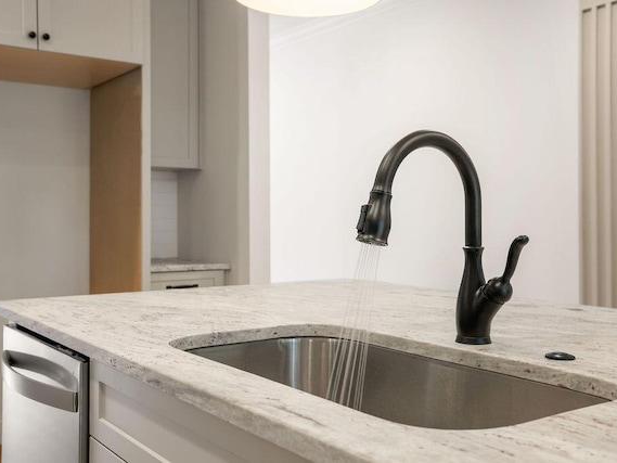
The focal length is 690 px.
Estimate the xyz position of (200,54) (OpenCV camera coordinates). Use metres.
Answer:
(-0.61, -0.99, 3.90)

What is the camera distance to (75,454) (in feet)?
4.44

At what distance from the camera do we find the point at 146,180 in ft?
11.0

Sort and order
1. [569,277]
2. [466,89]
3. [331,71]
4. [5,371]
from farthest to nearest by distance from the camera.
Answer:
[331,71] > [466,89] > [569,277] > [5,371]

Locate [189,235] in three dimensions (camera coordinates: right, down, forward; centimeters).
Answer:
(-68, 2, 399)

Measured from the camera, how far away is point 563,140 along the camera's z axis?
433cm

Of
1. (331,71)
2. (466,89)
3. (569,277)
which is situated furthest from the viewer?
(331,71)

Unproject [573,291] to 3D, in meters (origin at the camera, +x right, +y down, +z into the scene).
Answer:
(1.61, 0.36, 4.21)

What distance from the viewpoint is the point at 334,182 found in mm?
6432

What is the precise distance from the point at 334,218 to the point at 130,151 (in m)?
3.26

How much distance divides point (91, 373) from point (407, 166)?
4.48 metres

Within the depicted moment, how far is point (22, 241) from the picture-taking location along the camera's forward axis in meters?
3.50

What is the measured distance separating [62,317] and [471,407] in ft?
3.04

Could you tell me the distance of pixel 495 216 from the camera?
15.6 feet

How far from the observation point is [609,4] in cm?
369

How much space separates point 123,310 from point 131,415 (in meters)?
0.50

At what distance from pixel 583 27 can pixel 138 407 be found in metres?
3.51

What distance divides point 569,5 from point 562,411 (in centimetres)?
382

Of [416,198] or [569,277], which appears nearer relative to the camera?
[569,277]

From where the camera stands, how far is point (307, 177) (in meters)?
6.79

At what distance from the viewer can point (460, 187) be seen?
5092 mm

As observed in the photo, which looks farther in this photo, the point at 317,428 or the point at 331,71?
the point at 331,71

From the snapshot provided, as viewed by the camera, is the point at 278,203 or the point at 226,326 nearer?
the point at 226,326
